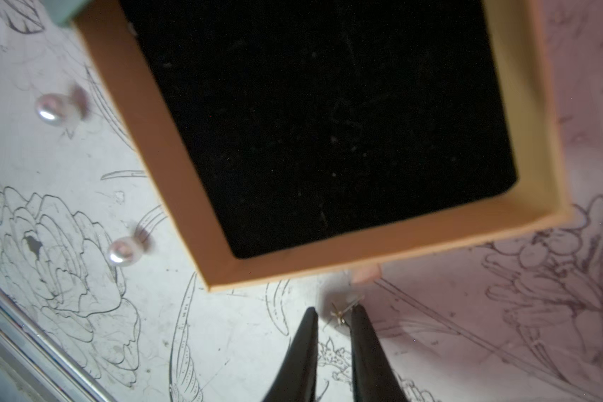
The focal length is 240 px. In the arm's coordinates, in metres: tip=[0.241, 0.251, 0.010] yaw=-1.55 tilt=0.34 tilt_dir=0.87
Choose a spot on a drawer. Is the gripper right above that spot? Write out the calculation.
Drawer: pixel (534, 206)
Spot straight below the gripper: (337, 312)
Gap right in the picture ≈ 0.047 m
Gap up in the picture ≈ 0.057 m
Picture right, in the arm's axes = (cos(yaw), sin(yaw)) = (cos(-1.55), sin(-1.55)) = (0.021, -1.000)
Picture up, in the arm's axes = (-sin(yaw), cos(yaw)) = (1.000, 0.021)
Move = gap right × picture right + gap up × picture up = 0.047 × (0.021, -1.000) + 0.057 × (1.000, 0.021) = (0.058, -0.046) m
Target = tip + move = (0.241, 0.251) + (0.058, -0.046) = (0.299, 0.205) m
Distance to move = √(0.058² + (-0.046)²) = 0.074 m
Lined up (within 0.02 m)? 0.074 ≥ 0.02, so no
